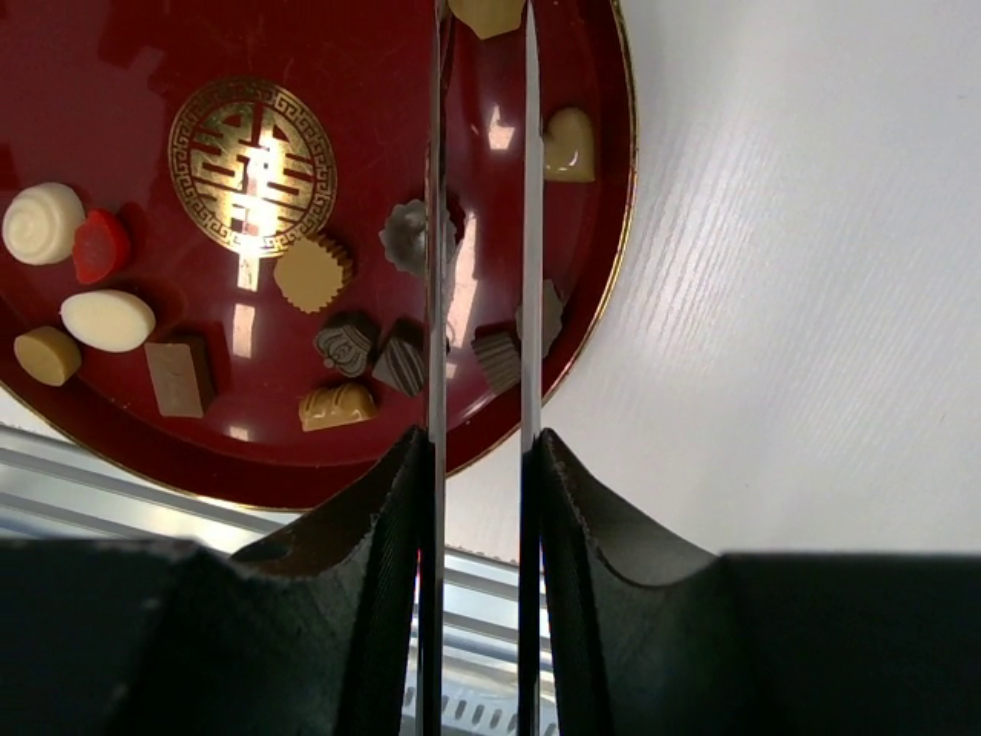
Q1. what sideways move puts the gripper in line with the tan chocolate at pixel (345,405)? Use a full sentence.
A1. The side-to-side move that centers the gripper on the tan chocolate at pixel (345,405) is 6.1cm left.

Q2. How far is the red plate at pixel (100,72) from the end effector fingertips? Use a full sentence.
A2. The distance from the fingertips to the red plate is 21.7cm.

Q3. how far ahead of the gripper tips is the cream heart at pixel (570,154) along its axis
Use a full sentence.
A3. The along-axis distance from the fingertips to the cream heart at pixel (570,154) works out to 12.0cm.

Q4. how far forward must the claw go to be level with the tan chocolate at pixel (345,405)
Use a full sentence.
A4. In the pointing direction, the distance still to close between the jaws and the tan chocolate at pixel (345,405) is 7.2cm.

Q5. Is the cream heart at pixel (570,154) found on the right side of the jaws from the camera's view? Return a boolean.
A5. true

